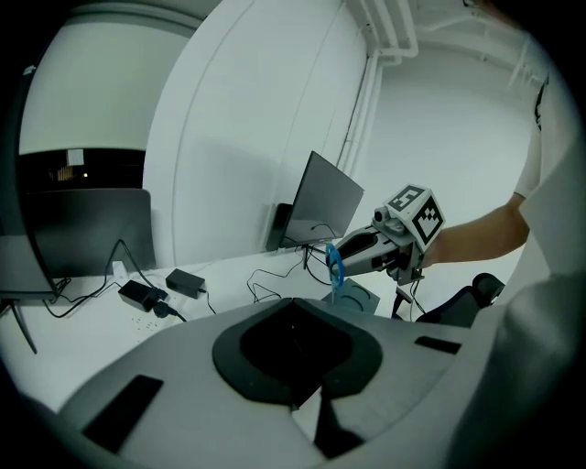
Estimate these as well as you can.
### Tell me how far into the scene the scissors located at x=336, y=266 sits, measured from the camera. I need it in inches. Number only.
7.9

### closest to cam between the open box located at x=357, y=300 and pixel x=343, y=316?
pixel x=343, y=316

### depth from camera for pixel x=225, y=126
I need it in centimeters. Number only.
39.5

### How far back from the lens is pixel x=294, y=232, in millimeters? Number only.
551

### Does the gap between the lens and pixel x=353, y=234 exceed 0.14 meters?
Yep

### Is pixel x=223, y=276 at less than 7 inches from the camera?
Nope

